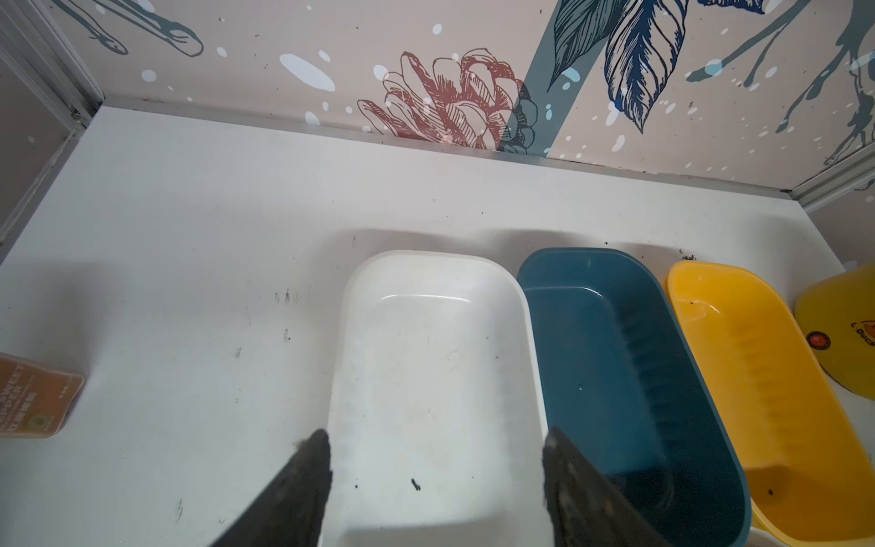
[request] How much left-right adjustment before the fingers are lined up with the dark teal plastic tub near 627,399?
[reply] 204 mm right
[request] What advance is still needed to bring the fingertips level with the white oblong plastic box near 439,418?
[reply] 130 mm
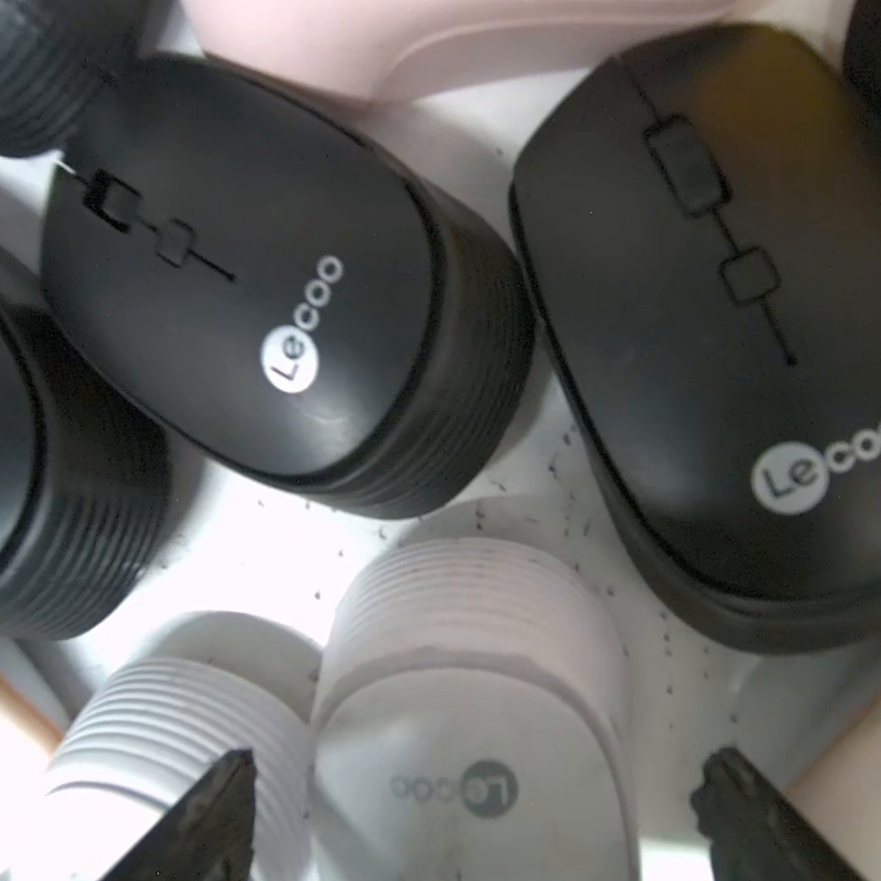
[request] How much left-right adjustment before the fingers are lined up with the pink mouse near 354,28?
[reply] 22 mm left
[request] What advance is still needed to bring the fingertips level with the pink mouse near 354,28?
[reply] 49 mm
